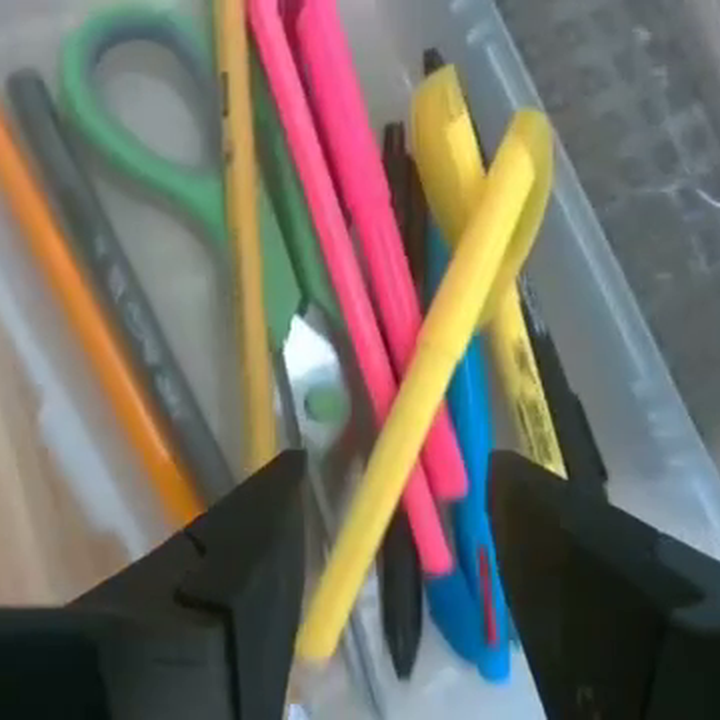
Approaching the yellow highlighter @ (x=493, y=247) to sweep it over to the yellow pen @ (x=259, y=413): come at it from the left or right, in camera terms?
=> right
If the gripper were directly over the yellow pen @ (x=259, y=413) but should be over the yellow highlighter @ (x=493, y=247), which way should it shift to correct the error, right or left?
=> right
Sweeping upward from the bottom border of the picture, would the yellow pen @ (x=259, y=413) be reached before the yellow highlighter @ (x=493, y=247)?
=> yes
